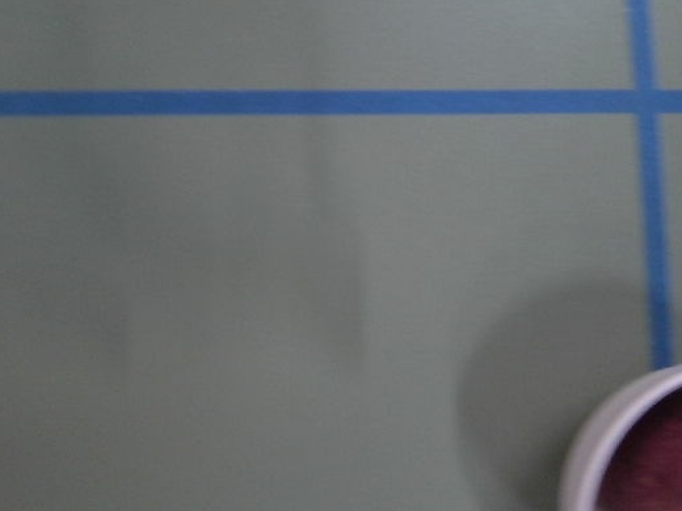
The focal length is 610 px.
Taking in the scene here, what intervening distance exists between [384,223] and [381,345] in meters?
0.050

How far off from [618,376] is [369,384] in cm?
10.3

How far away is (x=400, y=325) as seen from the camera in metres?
0.249

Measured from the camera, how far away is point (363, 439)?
24.8cm

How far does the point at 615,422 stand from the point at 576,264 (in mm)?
73

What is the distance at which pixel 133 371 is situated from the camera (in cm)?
24.9

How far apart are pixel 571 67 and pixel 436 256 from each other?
9.7cm

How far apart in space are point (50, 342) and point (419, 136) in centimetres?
17.2

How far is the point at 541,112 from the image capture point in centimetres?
25.0

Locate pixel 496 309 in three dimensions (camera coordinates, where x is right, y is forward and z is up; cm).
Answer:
(6.4, 24.9, -2.2)

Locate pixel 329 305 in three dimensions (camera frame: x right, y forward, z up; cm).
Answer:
(-0.5, 24.9, -2.1)

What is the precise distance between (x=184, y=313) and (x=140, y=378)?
0.031m

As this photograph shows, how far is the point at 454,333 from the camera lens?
249 millimetres

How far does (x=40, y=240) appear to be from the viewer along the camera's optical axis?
0.250 m

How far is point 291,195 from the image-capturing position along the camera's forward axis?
9.81 inches

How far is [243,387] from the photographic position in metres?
0.249

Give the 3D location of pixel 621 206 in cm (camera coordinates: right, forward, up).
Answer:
(11.7, 25.0, 2.1)

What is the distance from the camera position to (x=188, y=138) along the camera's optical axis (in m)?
0.249
